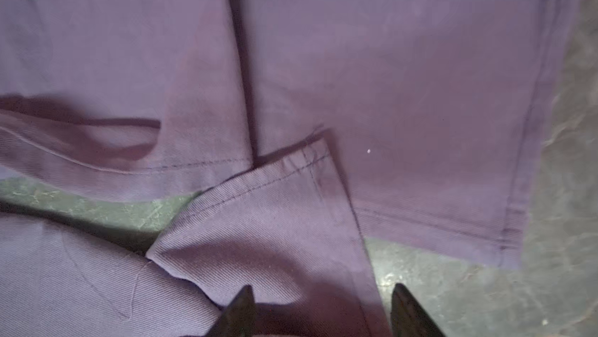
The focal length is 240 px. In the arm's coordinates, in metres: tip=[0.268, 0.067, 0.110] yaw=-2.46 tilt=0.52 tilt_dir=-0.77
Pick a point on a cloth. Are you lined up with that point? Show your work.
Cloth: pixel (393, 56)
Where the gripper would land: (325, 239)
Offset right in the image ≈ 0.055 m
Offset up in the image ≈ 0.136 m
Image right, in the arm's axes = (cos(yaw), sin(yaw)) = (cos(-2.46), sin(-2.46)) = (-0.777, -0.630)
Image up, in the arm's axes = (-sin(yaw), cos(yaw)) = (0.630, -0.777)
Move = offset right × image right + offset up × image up = 0.055 × (-0.777, -0.630) + 0.136 × (0.630, -0.777) = (0.043, -0.140) m
Target = tip + move = (0.268, 0.067) + (0.043, -0.140) = (0.311, -0.073) m
Length of the move = √(0.043² + (-0.140)²) = 0.146 m
Lined up (within 0.02 m)? 0.146 ≥ 0.02, so no
